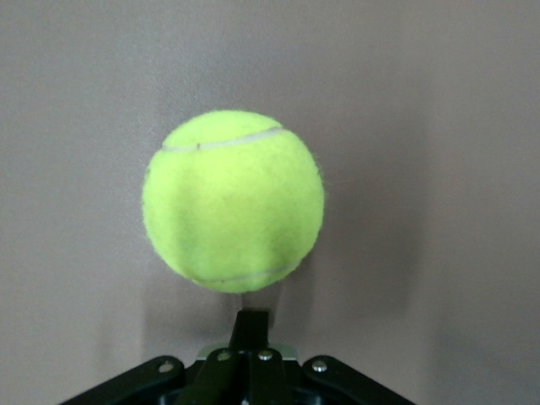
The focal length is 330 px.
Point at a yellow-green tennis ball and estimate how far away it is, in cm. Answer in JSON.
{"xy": [233, 193], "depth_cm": 10.0}
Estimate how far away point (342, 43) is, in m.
0.150
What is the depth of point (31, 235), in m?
0.144
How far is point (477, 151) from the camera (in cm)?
15.8
